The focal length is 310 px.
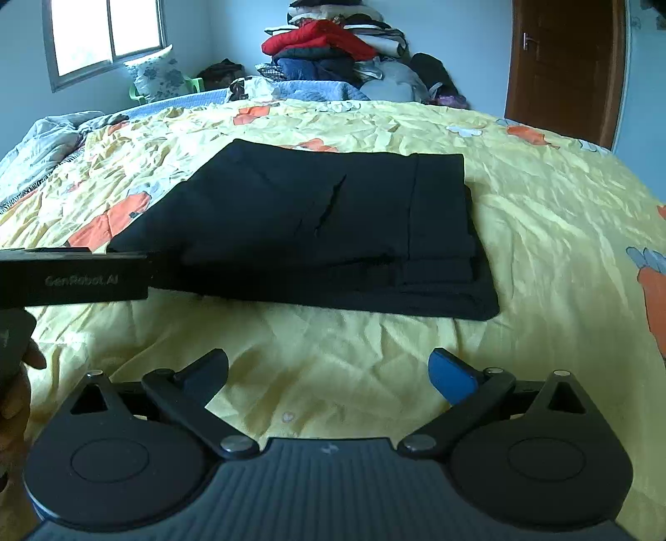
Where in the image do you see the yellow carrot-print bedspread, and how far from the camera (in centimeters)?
(541, 233), 22.9 centimeters

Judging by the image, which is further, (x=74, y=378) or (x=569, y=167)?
(x=569, y=167)

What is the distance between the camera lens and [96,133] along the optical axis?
0.717 meters

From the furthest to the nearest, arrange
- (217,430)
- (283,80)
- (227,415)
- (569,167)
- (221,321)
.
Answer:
(283,80), (569,167), (221,321), (227,415), (217,430)

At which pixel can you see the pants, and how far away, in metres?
(316, 233), 0.201 metres

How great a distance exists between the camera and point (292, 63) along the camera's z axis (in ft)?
4.983

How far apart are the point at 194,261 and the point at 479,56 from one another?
250.0 centimetres

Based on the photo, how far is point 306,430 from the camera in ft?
0.434

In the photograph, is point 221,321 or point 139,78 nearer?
point 221,321

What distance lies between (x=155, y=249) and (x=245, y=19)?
2.979 m

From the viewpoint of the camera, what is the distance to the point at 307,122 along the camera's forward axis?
505 millimetres

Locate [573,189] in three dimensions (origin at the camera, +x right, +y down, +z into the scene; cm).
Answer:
(31.0, -11.7, 29.9)

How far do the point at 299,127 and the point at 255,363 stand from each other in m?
0.446

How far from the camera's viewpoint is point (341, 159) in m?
0.277

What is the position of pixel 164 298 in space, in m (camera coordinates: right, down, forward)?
(-0.119, 0.012, 0.201)

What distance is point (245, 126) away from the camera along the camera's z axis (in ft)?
1.714

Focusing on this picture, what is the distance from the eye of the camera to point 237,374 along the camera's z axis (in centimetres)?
15.6

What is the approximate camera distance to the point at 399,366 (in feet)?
0.506

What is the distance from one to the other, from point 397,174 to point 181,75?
2458 millimetres
